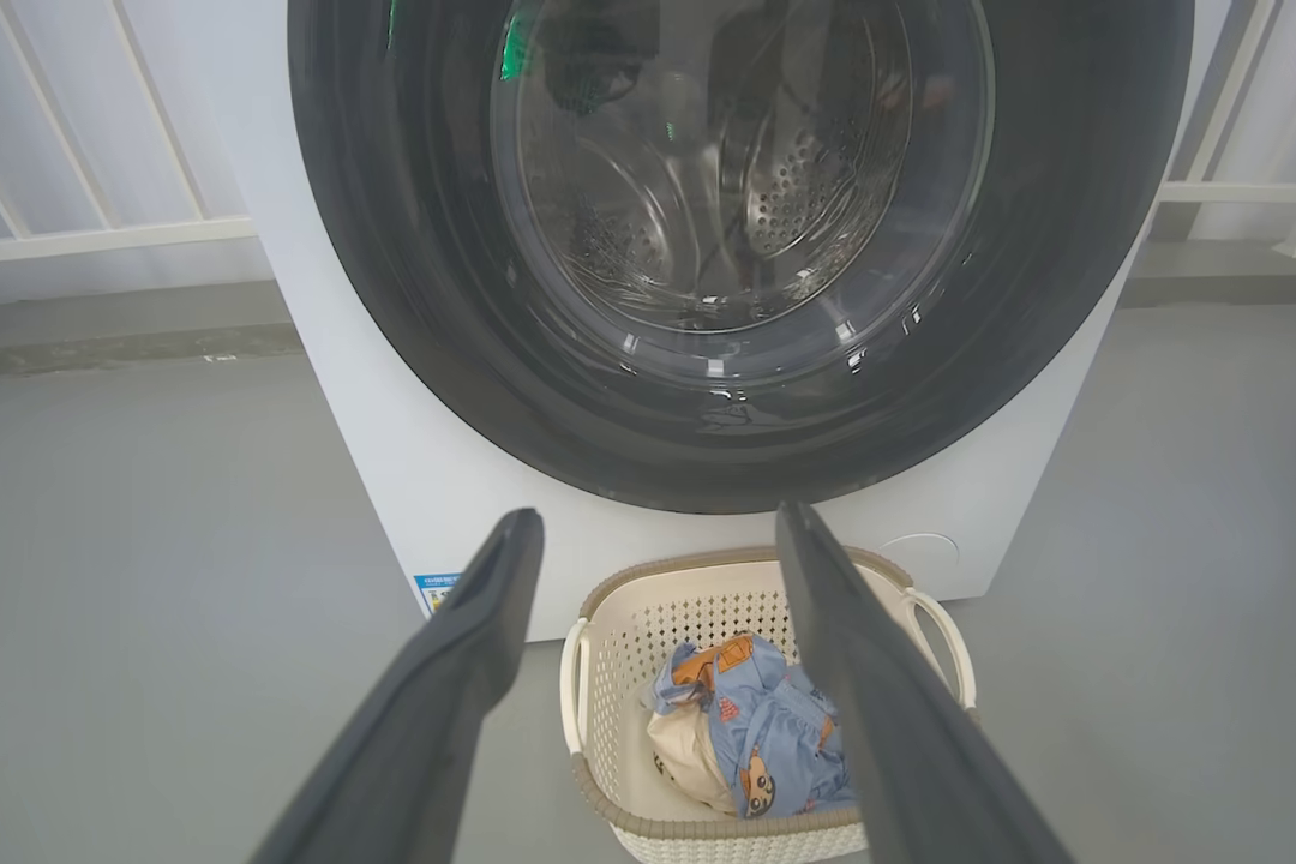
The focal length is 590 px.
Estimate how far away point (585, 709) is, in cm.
42.7
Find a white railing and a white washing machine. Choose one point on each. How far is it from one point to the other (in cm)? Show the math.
White railing: at (1200, 187), depth: about 122.4 cm
White washing machine: at (700, 244), depth: about 42.4 cm
Difference in the image plane: about 118.3 cm
Depth difference = 122.4 - 42.4 = 80.0 cm
Distance = sqrt(difference in the image plane^2 + depth difference^2) = sqrt(118.3^2 + 80.0^2) = 142.8 cm
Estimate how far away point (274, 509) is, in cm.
80.0
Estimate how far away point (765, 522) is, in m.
0.52
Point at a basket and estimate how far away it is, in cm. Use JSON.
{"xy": [700, 598], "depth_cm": 54.4}
